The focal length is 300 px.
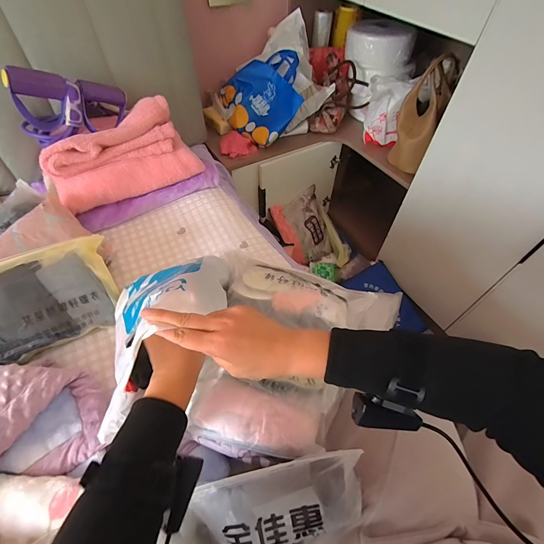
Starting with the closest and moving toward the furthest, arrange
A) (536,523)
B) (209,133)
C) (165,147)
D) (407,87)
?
(536,523) < (165,147) < (407,87) < (209,133)

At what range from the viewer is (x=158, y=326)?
31.3 centimetres

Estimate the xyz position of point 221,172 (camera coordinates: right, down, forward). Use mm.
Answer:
(-174, -342, 1031)

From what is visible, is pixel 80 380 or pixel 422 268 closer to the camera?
pixel 80 380

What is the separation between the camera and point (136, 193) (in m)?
0.78

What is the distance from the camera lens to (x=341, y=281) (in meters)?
1.38

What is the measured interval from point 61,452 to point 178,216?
55.8 centimetres

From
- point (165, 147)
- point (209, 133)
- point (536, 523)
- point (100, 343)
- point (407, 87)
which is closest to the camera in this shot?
point (536, 523)

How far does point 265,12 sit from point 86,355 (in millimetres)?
1440

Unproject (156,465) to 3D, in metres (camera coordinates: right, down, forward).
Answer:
(-0.117, 0.195, 0.302)

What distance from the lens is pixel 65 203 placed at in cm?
70.6

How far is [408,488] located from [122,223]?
2.712 ft

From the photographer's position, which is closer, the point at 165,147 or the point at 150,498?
the point at 150,498

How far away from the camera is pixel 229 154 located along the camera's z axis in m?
1.12

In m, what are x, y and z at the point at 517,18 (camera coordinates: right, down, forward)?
(0.462, -0.476, 0.563)

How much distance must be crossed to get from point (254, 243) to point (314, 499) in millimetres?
540

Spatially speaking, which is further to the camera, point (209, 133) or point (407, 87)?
point (209, 133)

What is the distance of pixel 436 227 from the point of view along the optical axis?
101.4 centimetres

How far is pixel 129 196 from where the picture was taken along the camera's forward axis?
776mm

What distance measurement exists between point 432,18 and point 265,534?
124.4 centimetres

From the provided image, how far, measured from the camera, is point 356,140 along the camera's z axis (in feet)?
4.10

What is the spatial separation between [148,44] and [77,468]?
983mm

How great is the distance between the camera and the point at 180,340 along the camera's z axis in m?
0.31
